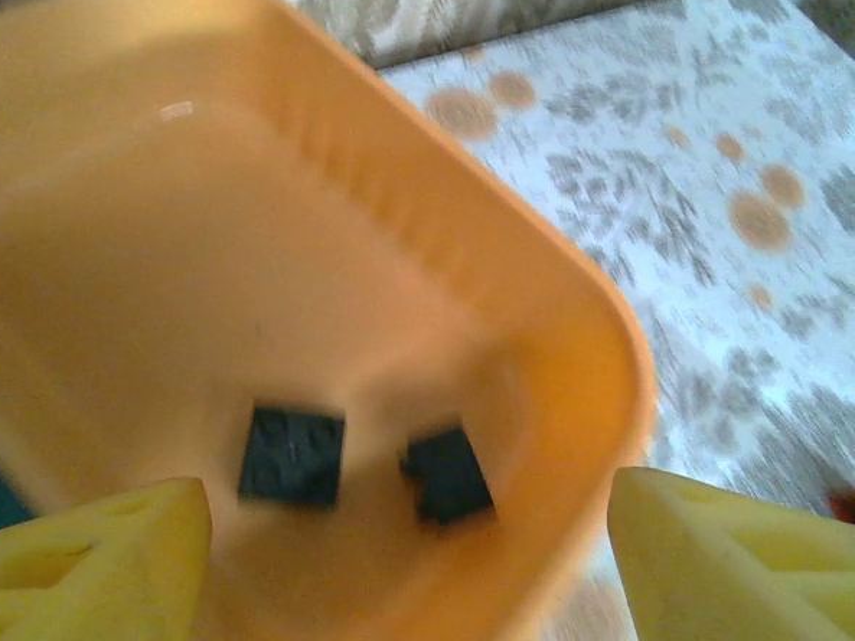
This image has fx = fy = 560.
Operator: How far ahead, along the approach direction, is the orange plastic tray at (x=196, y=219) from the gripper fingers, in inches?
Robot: 6 inches
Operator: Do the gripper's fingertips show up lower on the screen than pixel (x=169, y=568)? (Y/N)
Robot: N
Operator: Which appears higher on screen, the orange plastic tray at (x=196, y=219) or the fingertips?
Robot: the orange plastic tray at (x=196, y=219)
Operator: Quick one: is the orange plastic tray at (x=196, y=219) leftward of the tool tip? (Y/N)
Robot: Y
